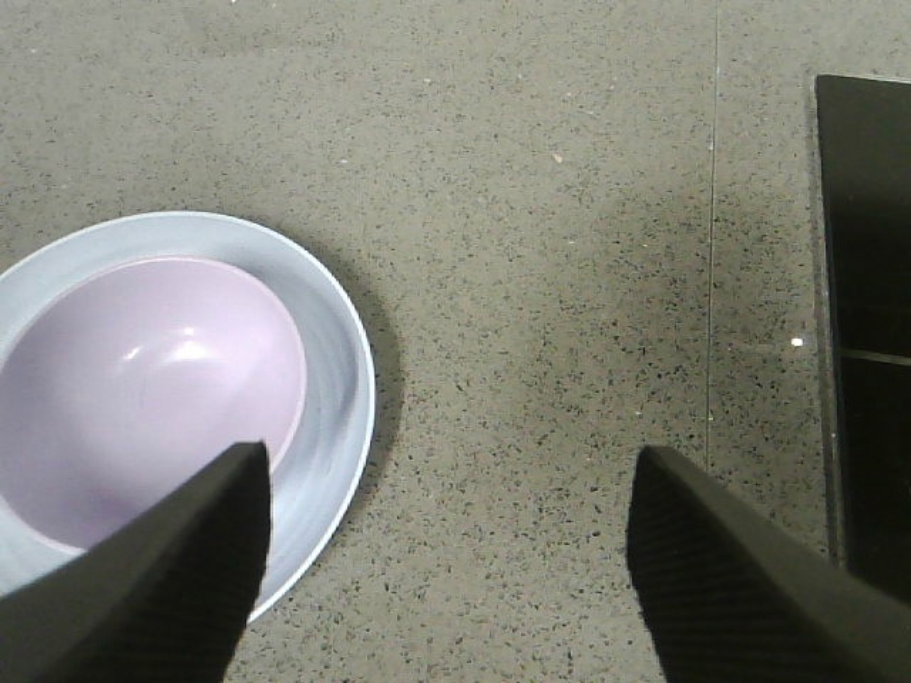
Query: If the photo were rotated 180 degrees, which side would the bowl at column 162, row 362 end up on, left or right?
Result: right
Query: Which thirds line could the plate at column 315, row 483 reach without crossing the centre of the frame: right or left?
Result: left
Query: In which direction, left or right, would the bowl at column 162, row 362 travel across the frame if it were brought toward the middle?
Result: right
